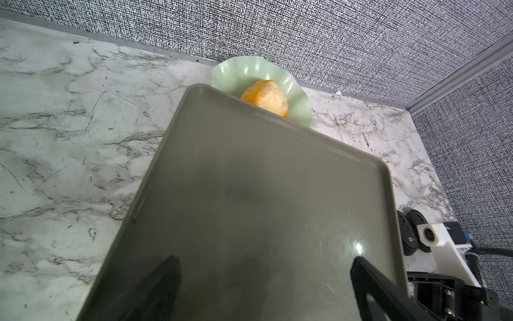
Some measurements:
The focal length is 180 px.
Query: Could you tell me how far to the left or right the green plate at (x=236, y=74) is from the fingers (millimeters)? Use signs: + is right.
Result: -52
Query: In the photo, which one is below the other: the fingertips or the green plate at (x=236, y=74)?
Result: the fingertips
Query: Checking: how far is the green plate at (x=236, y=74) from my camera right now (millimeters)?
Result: 377
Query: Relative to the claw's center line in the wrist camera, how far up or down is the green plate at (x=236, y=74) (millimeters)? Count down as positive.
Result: -73
